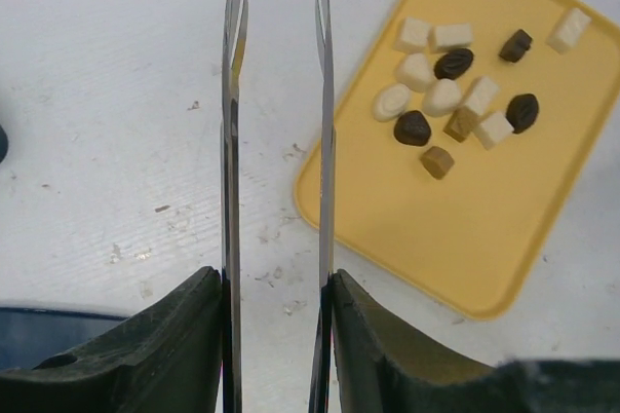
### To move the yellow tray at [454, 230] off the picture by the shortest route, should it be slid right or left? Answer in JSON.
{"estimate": "right"}

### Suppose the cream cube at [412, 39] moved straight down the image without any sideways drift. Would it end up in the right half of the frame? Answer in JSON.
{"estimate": "yes"}

